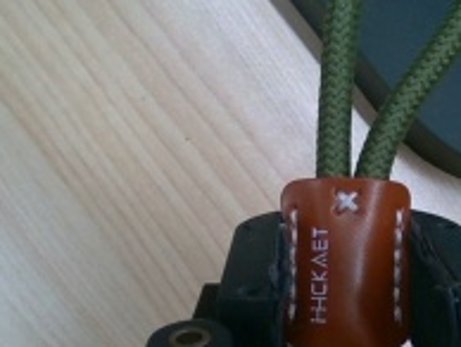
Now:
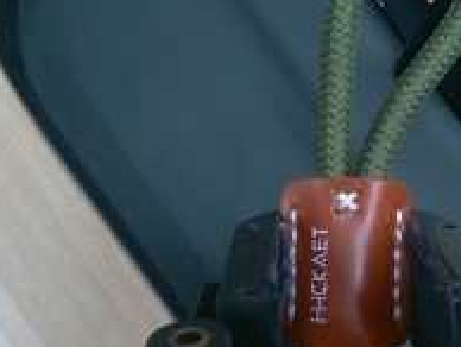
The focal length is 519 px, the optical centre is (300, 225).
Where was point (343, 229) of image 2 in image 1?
moved
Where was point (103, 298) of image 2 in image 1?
[249, 35]
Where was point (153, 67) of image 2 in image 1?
out of view
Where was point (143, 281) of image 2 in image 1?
[286, 20]
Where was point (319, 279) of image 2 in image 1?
moved
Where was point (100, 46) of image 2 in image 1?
out of view
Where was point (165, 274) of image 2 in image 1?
[305, 15]
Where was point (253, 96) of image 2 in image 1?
out of view
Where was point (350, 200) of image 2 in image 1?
moved
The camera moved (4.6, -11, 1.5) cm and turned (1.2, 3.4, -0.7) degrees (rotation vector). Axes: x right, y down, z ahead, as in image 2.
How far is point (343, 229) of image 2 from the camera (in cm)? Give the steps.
In image 1: it moved, so can't triangulate
Estimated depth ~ 9.2 cm
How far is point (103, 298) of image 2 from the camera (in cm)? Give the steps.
In image 1: (249, 35)
Lens distortion: small
Corrected for the turn = (249, 35) rotated by (-1.2, -3.4, 0.7) degrees = (220, 45)
Shift in y = 45 - 298 = -253 px
Pixels from centre = 45 - 225 = -180 px
Depth = (focal length * move down - pixels from centre * move ahead) / shift = (519 * (-11) - (-180) * 1.5) / (-253) = (-5709 - (-270)) / (-253) = -5439 / (-253) = 21.5 cm
